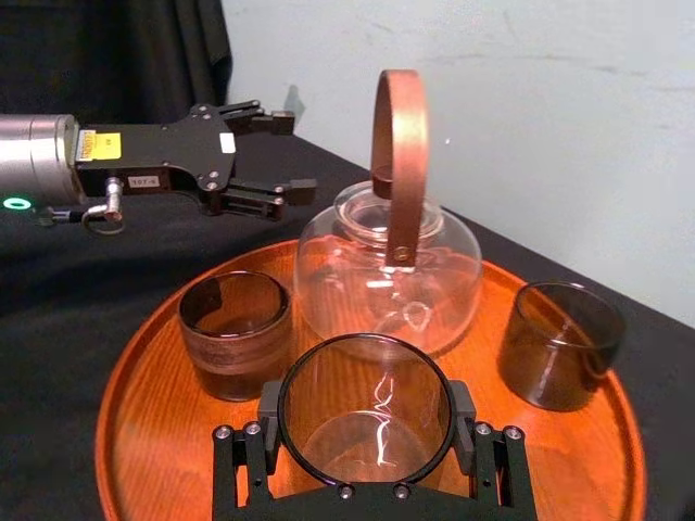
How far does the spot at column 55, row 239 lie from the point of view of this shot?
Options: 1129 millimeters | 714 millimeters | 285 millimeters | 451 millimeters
451 millimeters
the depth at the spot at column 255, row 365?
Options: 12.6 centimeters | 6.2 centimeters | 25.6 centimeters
25.6 centimeters
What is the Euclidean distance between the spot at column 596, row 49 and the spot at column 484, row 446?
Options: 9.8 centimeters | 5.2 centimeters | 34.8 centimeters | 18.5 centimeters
34.8 centimeters
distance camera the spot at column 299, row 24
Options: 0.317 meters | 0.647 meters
0.647 meters
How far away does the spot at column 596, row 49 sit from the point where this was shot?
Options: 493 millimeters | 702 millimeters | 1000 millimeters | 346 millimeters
346 millimeters
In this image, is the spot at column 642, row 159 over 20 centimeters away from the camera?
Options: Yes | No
Yes
